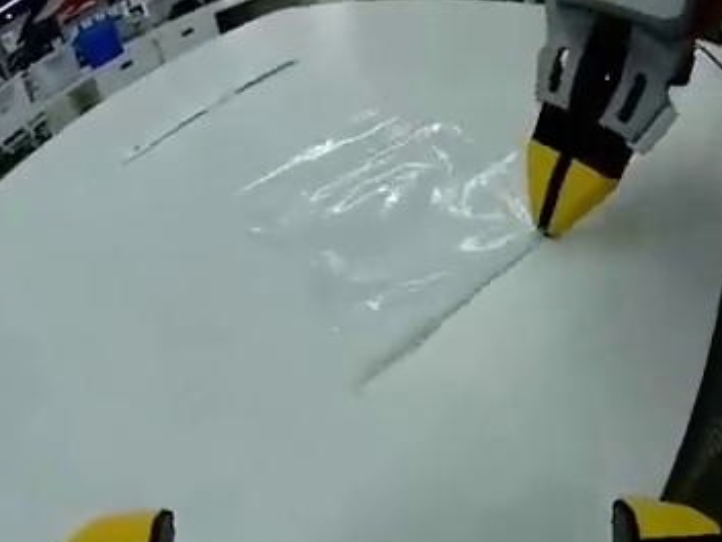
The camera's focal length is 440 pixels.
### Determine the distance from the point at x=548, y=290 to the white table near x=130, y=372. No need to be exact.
9in

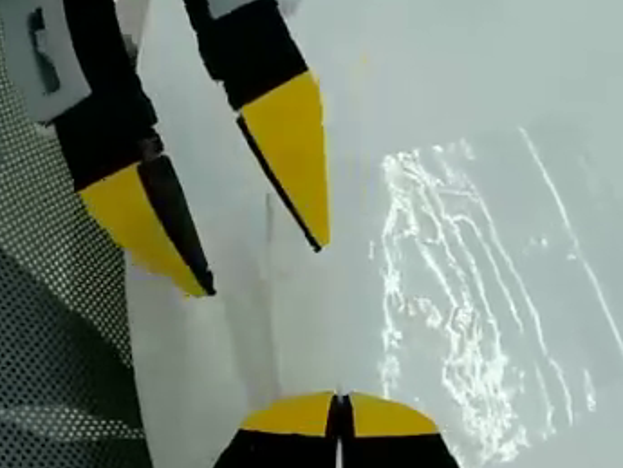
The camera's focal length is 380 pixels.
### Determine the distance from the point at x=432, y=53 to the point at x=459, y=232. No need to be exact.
6in

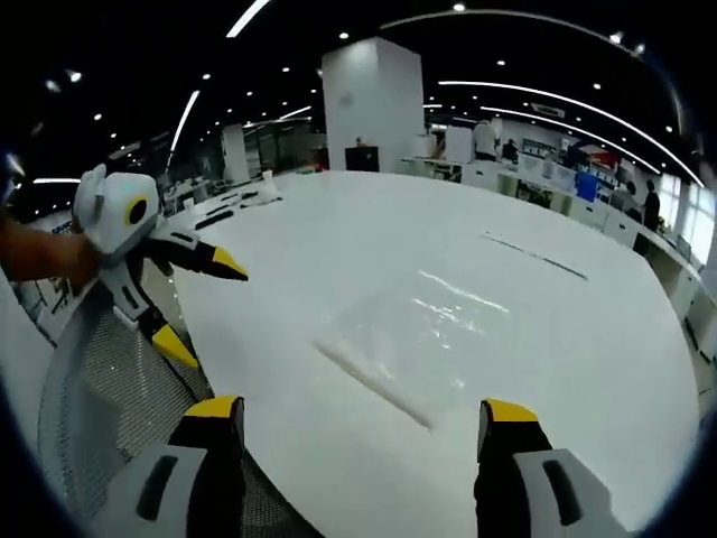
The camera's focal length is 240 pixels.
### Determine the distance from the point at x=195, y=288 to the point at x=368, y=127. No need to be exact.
98in

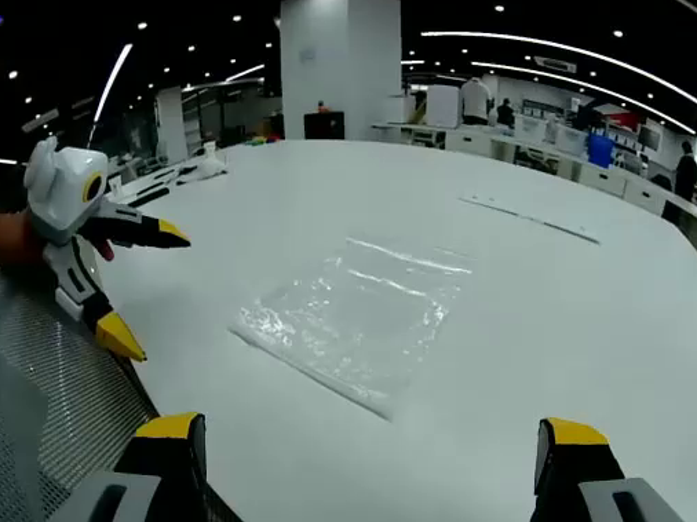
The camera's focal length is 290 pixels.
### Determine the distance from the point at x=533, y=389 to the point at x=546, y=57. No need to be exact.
233in

